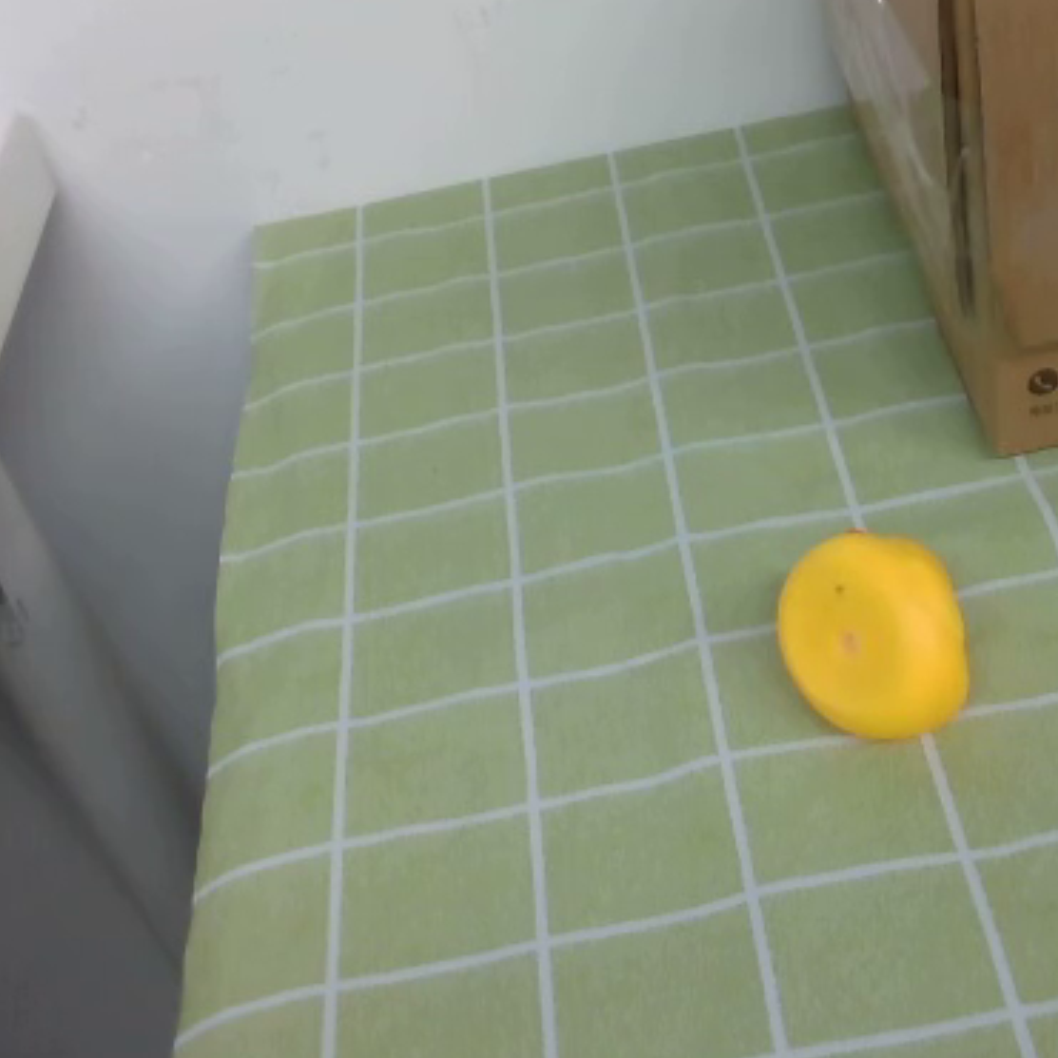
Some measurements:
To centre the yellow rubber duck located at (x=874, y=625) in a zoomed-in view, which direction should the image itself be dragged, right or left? left
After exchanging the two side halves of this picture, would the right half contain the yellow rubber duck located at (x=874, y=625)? no
